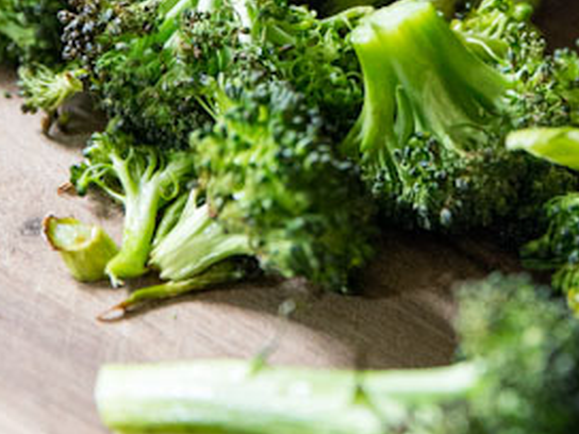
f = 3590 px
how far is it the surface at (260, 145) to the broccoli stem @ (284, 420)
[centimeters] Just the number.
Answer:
4.8
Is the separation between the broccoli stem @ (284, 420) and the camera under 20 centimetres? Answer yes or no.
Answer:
no
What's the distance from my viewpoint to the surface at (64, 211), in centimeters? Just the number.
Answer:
59.1
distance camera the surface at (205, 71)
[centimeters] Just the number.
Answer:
59.0
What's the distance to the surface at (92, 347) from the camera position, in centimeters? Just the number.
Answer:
56.9
